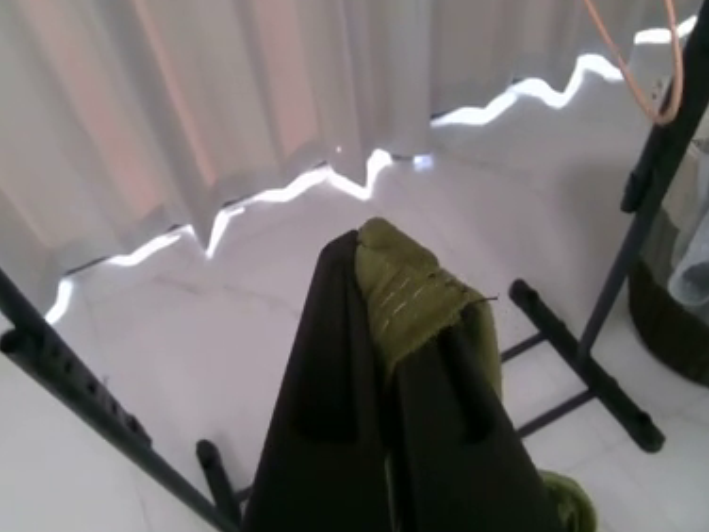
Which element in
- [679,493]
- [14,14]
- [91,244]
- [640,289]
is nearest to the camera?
[14,14]

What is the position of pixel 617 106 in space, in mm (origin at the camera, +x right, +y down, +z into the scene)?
(674, -410, 1621)

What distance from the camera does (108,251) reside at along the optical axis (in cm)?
141.6

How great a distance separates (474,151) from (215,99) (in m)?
0.666

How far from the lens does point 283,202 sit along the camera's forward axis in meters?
1.515

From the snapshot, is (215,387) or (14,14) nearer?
(14,14)

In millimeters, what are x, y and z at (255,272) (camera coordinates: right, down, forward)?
(-225, 15, 1401)

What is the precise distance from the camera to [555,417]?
1.147 metres

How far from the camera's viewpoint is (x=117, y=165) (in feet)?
4.117

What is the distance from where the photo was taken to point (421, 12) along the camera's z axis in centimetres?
123.4

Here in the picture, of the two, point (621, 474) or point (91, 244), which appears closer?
point (621, 474)

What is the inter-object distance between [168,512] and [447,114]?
114.3 centimetres

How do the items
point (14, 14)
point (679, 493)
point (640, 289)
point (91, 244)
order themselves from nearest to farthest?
point (14, 14) < point (679, 493) < point (640, 289) < point (91, 244)

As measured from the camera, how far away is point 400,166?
5.116 feet

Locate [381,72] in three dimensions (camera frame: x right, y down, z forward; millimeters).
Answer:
(61, -425, 1360)

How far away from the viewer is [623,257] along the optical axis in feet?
3.046

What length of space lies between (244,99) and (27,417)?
2.634 ft

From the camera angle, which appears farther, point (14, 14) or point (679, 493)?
point (679, 493)

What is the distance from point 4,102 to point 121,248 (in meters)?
0.448

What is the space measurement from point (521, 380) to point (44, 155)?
102.0 centimetres

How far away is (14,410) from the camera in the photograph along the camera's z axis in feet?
4.062

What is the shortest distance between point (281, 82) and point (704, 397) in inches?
40.18

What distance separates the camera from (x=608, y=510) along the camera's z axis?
3.446ft
